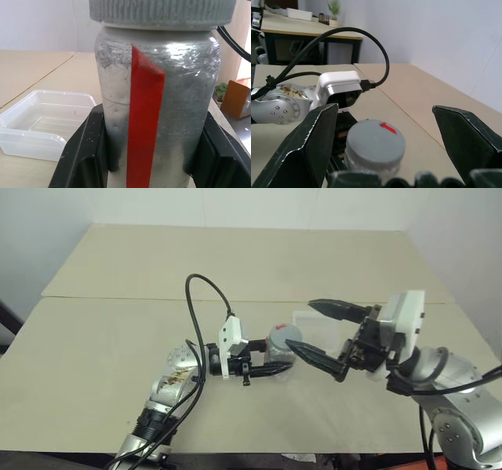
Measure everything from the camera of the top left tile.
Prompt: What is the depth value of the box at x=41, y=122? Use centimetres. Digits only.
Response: 27.5

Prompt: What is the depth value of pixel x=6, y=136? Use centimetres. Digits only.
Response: 19.3

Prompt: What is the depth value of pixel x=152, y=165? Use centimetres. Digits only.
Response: 6.6

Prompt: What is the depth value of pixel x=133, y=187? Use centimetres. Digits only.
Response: 7.2

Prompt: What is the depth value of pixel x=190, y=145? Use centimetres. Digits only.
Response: 6.5

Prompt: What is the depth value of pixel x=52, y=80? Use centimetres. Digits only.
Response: 42.7

